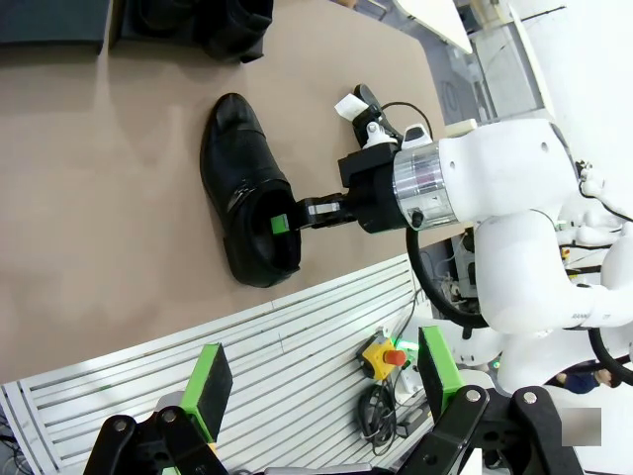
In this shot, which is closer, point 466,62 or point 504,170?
point 504,170

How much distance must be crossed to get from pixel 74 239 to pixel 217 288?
19.9 centimetres

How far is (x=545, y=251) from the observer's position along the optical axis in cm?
28.6

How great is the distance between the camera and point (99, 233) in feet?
1.209

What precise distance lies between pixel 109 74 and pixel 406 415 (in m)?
1.035

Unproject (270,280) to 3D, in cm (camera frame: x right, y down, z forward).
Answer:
(-6.0, 4.8, 45.9)

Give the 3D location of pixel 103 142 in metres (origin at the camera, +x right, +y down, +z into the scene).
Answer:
(-0.262, -0.123, 0.375)

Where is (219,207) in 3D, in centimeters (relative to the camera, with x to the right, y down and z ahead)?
(-12.8, -4.7, 45.5)

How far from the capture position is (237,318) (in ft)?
2.084

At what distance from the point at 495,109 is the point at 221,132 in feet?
12.834

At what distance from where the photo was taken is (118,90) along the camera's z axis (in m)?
0.388

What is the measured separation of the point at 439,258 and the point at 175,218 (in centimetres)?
250.0

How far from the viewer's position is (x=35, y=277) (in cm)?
31.0

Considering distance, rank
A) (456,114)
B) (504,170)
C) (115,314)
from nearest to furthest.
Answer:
(504,170) → (115,314) → (456,114)

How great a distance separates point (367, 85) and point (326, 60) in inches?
4.90

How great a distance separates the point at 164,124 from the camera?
43.3 cm

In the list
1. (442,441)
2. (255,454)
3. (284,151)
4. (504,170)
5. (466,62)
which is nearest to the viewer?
(442,441)

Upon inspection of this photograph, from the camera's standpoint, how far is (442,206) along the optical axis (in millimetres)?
321

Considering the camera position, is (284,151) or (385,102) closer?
(284,151)

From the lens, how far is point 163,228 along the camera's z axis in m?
0.425

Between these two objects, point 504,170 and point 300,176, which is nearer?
point 504,170

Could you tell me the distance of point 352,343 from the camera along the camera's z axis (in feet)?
2.706

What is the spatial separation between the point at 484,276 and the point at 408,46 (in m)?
0.831
